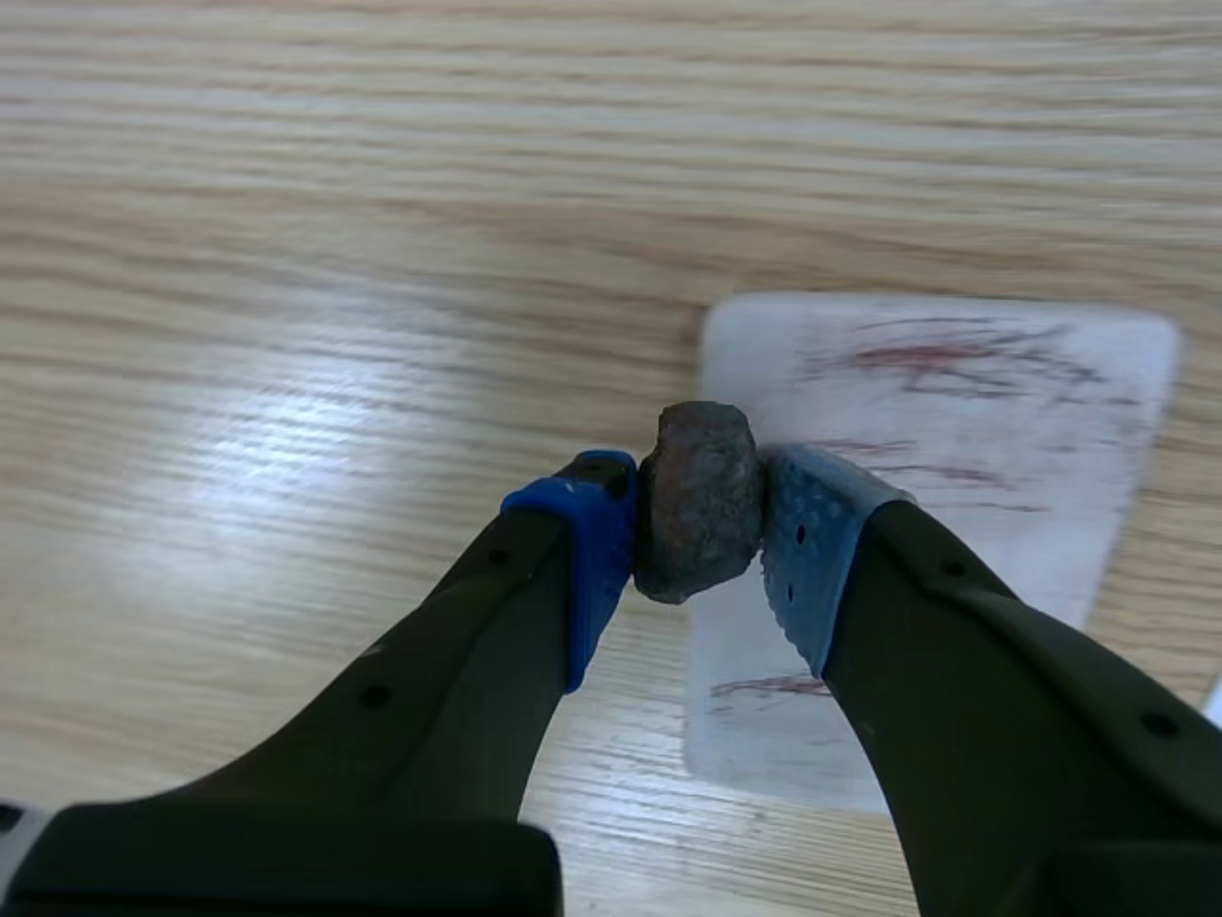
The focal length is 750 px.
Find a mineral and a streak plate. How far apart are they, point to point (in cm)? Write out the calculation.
Mineral: at (695, 499), depth: about 12.2 cm
Streak plate: at (993, 411), depth: about 10.6 cm
Gap in the image plane: about 4.3 cm
Depth gap = 12.2 - 10.6 = 1.6 cm
Total distance = sqrt(gap in the image plane^2 + depth gap^2) = sqrt(4.3^2 + 1.6^2) = 4.6 cm
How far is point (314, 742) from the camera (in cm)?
6.7
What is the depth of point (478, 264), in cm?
12.3
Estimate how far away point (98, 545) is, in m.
0.177
